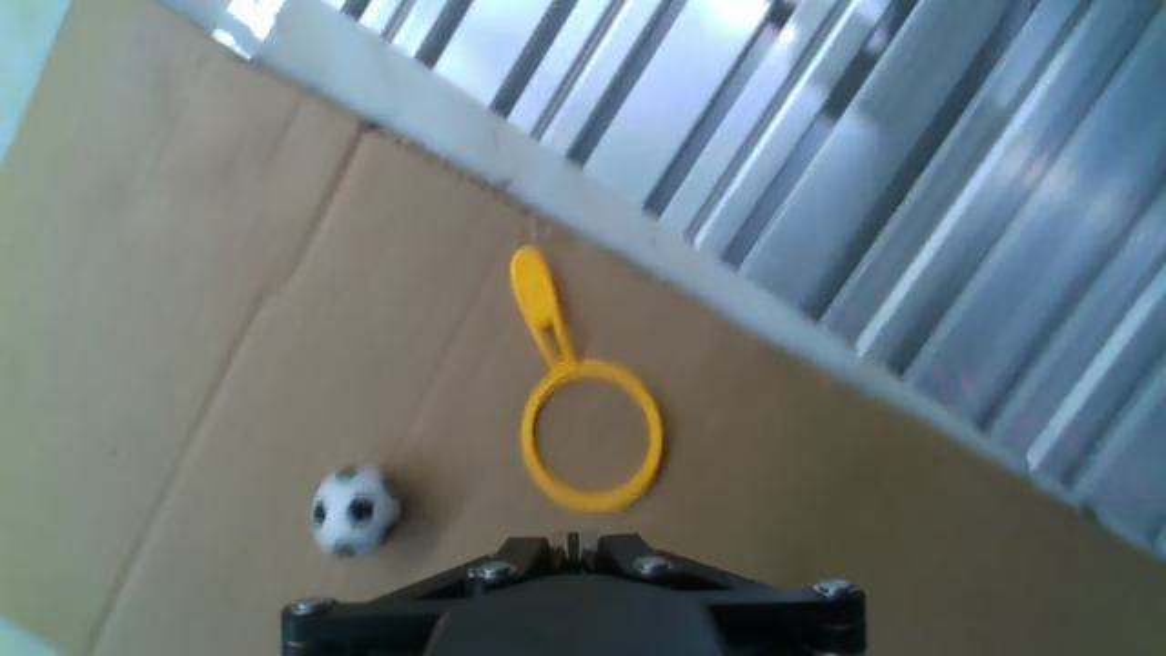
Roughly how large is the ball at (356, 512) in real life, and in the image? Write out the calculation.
Physical span ≈ 3.5 cm
Opposite edges: (356, 467), (356, 554)
Span in pixels = 554 − 467 = 87 px
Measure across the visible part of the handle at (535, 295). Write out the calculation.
Physical span ≈ 5.3 cm
Opposite edges: (522, 249), (557, 367)
Span in pixels = √((557 − 522)² + (367 − 249)²) = 123 px
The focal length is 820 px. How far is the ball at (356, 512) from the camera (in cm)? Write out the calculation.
Distance from the camera = focal length × physical span / span in pixels = 820 × 3.5 / 87 = 33.0 cm
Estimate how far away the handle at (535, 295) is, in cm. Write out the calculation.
Distance from the camera = focal length × physical span / span in pixels = 820 × 5.3 / 123 = 35.3 cm
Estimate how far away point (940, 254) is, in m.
0.33
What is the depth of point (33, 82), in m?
0.38
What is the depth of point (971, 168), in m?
0.33
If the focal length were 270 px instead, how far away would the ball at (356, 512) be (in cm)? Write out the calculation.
Distance from the camera = focal length × physical span / span in pixels = 270 × 3.5 / 87 = 10.9 cm
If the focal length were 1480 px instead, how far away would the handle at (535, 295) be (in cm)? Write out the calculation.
Distance from the camera = focal length × physical span / span in pixels = 1480 × 5.3 / 123 = 63.8 cm
